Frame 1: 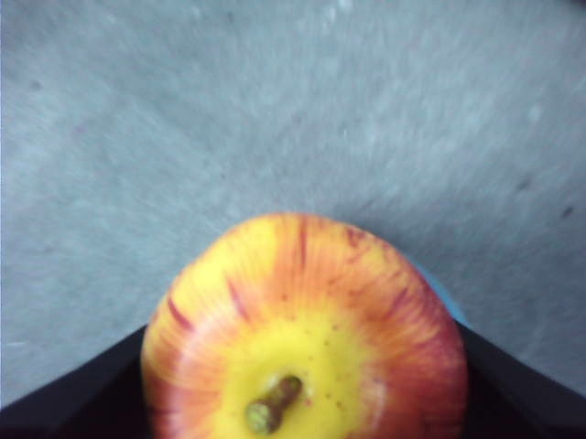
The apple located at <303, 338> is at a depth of 0.07 meters.
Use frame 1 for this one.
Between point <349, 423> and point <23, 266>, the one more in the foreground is point <349, 423>.
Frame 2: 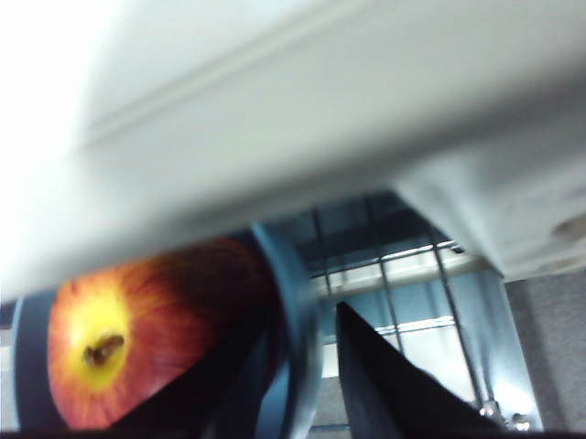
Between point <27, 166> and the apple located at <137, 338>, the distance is 0.06 meters.
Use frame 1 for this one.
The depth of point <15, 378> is 0.20 meters.
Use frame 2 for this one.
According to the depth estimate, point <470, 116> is 0.05 meters from the camera.
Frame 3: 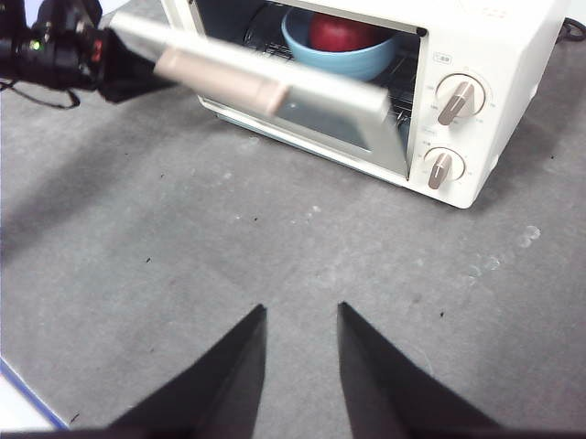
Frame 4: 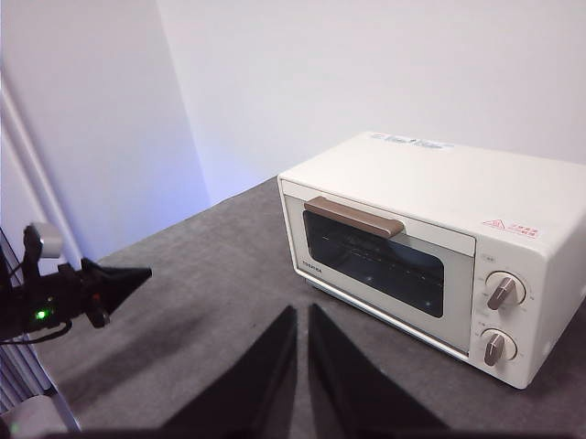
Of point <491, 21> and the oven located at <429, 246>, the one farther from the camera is point <491, 21>.
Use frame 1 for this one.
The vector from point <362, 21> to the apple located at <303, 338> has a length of 0.22 meters.
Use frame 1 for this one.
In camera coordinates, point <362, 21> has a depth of 0.24 meters.
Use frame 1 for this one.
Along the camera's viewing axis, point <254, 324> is 0.07 meters out.
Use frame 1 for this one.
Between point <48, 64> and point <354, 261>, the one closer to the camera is point <354, 261>.
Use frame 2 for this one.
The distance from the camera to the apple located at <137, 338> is 0.11 meters.
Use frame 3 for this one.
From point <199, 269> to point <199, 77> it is 0.19 meters.
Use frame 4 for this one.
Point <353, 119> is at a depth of 0.93 meters.
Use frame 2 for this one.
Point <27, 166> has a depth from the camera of 0.06 meters.
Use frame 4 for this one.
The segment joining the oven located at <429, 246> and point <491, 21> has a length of 0.44 meters.
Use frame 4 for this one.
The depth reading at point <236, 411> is 0.07 meters.
